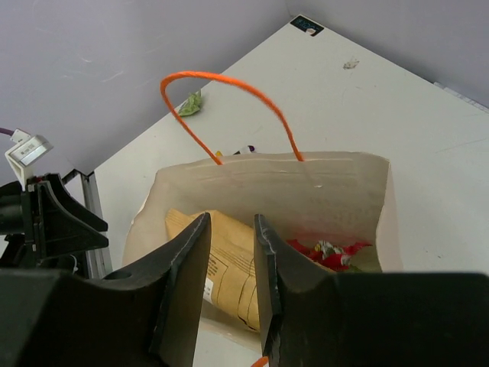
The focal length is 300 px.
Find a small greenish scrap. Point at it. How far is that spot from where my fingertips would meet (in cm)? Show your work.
Where the fingertips would meet: at (231, 221), depth ≈ 14.9 cm
Small greenish scrap: at (191, 106), depth ≈ 74.2 cm
Forward = object depth − fingertip depth = 74.2 − 14.9 = 59.3 cm
Right of the fingertips ≈ -12.6 cm
Down from the fingertips ≈ -21.8 cm
Total distance = √(forward² + right² + down²) = √(59.3² + (-12.6)² + (-21.8)²) = 64.4 cm
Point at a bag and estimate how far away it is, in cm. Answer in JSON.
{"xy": [333, 196], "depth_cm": 27.3}
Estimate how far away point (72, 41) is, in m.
0.65
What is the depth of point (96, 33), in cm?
65.8
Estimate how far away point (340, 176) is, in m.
0.24
